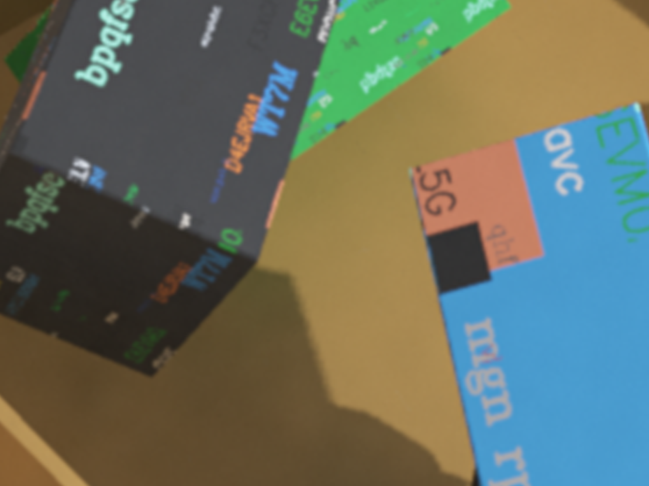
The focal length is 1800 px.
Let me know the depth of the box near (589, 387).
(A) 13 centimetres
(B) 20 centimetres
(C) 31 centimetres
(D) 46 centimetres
(D) 46 centimetres
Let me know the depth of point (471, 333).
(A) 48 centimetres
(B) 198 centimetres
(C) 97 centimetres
(A) 48 centimetres
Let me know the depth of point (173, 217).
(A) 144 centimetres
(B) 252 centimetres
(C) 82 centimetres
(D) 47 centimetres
(D) 47 centimetres
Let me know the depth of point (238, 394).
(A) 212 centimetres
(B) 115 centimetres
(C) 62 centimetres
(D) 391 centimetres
(C) 62 centimetres
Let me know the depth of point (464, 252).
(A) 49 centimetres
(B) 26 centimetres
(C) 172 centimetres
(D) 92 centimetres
(A) 49 centimetres
